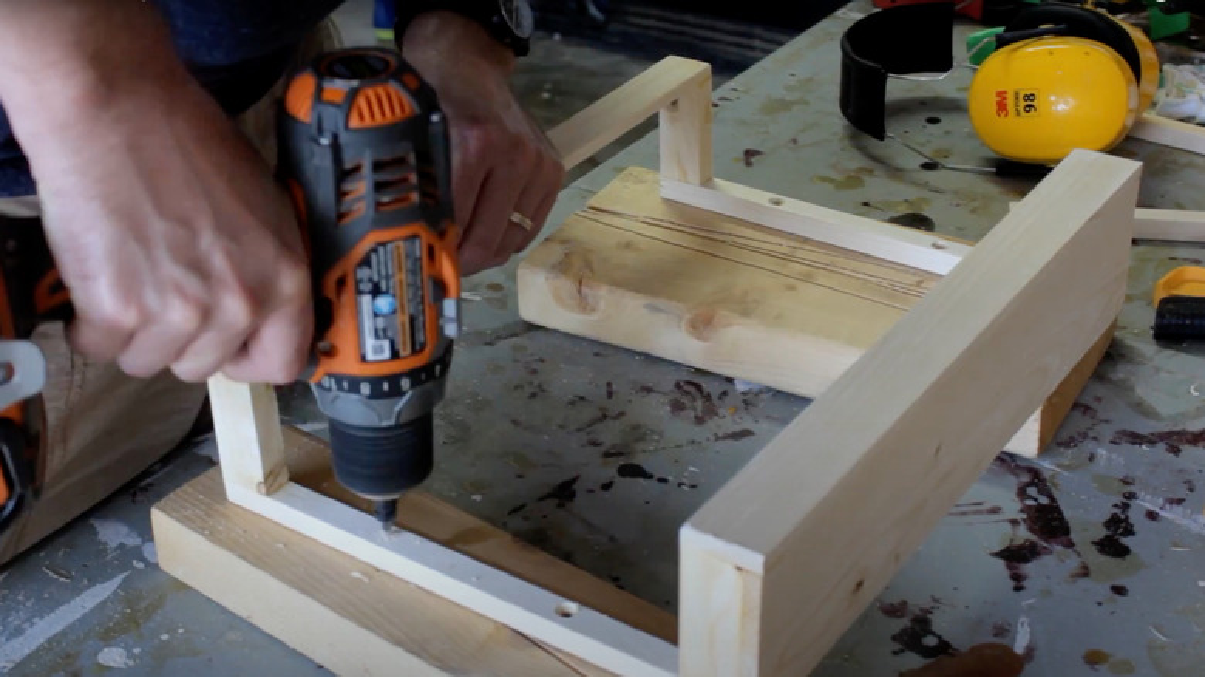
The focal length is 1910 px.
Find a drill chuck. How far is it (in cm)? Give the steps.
Location: (382, 456)
Edges: (332, 461), (433, 452)
Size in the image = √((433 - 332)² + (461 - 452)²) = 101 px
Actual size ≈ 4.5 cm
Depth = focal length · actual size / size in the image = 1910 · 4.5 / 101 = 85.1 cm
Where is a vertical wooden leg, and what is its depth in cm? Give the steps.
Location: (247, 436)
Edges: (232, 381), (263, 493)
Size in the image = √((263 - 232)² + (493 - 381)²) = 116 px
Actual size ≈ 5.7 cm
Depth = focal length · actual size / size in the image = 1910 · 5.7 / 116 = 93.9 cm
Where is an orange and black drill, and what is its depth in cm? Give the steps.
Location: (373, 261)
Edges: (363, 48), (391, 521)
Size in the image = √((391 - 363)² + (521 - 48)²) = 474 px
Actual size ≈ 19.7 cm
Depth = focal length · actual size / size in the image = 1910 · 19.7 / 474 = 79.4 cm
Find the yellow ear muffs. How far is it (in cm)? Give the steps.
Location: (1052, 99)
Edges: (967, 107), (1137, 90)
Size in the image = √((1137 - 967)² + (107 - 90)²) = 171 px
Actual size ≈ 11.2 cm
Depth = focal length · actual size / size in the image = 1910 · 11.2 / 171 = 125.1 cm
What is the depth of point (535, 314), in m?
1.114
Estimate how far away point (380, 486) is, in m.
0.852
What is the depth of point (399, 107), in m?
0.772
